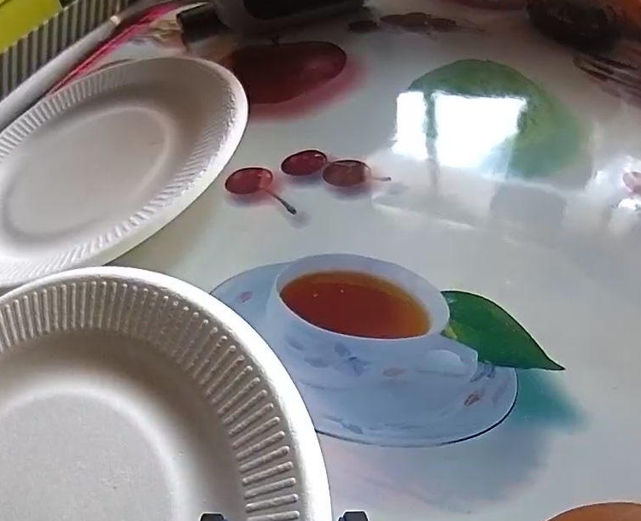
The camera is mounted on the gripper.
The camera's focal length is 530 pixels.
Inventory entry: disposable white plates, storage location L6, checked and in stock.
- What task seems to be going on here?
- Possibly handling or arranging plates
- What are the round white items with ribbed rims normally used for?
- They are normally used for serving food.
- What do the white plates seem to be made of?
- They seem to be made of paper or molded pulp.
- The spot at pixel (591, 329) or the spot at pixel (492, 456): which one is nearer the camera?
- That would be the spot at pixel (492, 456).
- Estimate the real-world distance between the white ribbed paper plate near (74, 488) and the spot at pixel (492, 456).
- Around 4.9 in, point to point.
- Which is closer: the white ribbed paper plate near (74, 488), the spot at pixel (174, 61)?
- The white ribbed paper plate near (74, 488), by the look of it.
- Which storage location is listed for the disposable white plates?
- Location L6
